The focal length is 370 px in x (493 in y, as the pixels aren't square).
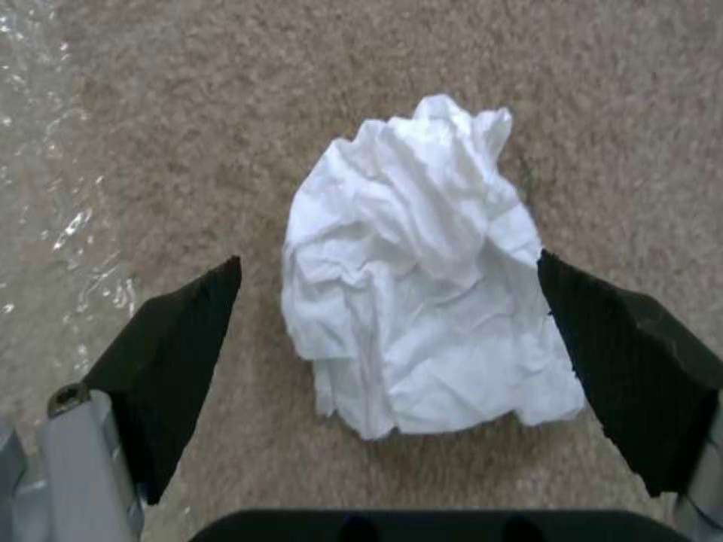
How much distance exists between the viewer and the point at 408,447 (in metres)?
0.14

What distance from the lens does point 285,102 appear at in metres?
0.14

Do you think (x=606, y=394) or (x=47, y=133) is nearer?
(x=606, y=394)

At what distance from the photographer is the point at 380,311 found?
4.84 inches

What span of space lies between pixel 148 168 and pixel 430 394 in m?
0.12

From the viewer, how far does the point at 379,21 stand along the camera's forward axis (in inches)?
5.79

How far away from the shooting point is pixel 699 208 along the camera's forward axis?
0.481 feet

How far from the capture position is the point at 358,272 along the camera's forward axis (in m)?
0.12

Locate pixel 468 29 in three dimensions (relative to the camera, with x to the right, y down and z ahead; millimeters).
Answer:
(44, -74, 148)

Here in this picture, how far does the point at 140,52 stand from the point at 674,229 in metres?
0.22

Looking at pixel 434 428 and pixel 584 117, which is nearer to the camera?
pixel 434 428

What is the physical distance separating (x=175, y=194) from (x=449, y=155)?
10.3 cm

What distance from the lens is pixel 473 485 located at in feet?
0.46

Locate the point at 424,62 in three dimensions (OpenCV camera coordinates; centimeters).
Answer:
(2.5, -6.3, 14.7)

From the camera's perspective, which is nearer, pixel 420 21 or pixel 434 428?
pixel 434 428

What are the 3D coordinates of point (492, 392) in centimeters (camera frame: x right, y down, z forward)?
(4.6, 3.2, 12.7)

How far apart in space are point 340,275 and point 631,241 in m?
0.12

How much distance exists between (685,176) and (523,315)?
0.09m

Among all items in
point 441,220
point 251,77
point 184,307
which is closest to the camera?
point 184,307

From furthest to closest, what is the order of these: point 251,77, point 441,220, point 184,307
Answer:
point 251,77, point 441,220, point 184,307

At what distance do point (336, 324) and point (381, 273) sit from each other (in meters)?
0.02

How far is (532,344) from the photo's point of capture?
131mm

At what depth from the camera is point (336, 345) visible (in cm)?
12.7
